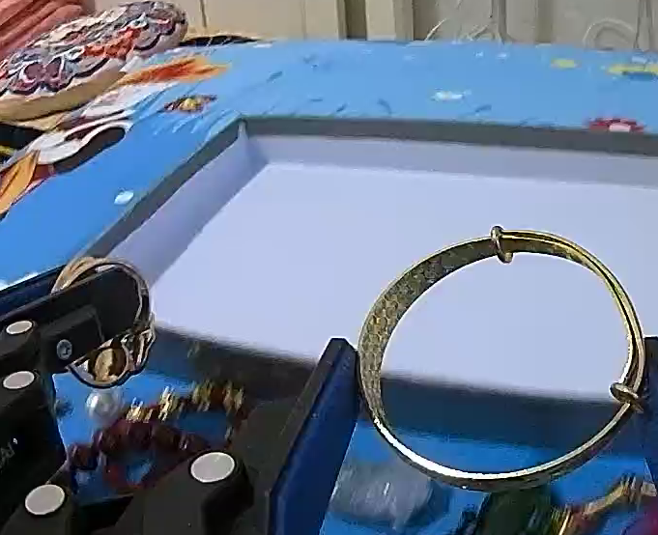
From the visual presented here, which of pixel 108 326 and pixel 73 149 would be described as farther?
pixel 73 149

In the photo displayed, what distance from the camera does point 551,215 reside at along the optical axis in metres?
0.26

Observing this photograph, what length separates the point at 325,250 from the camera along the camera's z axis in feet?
0.91

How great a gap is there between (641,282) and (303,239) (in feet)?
0.51

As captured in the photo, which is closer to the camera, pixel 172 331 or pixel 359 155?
pixel 172 331

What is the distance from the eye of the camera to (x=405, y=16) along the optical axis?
951mm

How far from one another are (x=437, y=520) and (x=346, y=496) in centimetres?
2.7

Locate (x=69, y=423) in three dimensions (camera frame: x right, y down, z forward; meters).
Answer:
(-0.107, 0.062, 0.217)

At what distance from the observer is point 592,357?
194 mm

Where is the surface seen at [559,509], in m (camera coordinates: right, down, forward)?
(0.061, 0.070, 0.149)

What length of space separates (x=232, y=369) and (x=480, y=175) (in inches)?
6.75

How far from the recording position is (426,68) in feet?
1.51

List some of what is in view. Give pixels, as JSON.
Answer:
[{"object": "thin gold bangle", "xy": [504, 352]}]

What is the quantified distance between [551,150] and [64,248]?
275 millimetres

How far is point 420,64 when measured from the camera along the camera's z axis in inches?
18.33

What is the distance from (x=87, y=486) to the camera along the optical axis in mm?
188

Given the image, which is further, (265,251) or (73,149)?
(73,149)

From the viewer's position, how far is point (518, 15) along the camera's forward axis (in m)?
0.89
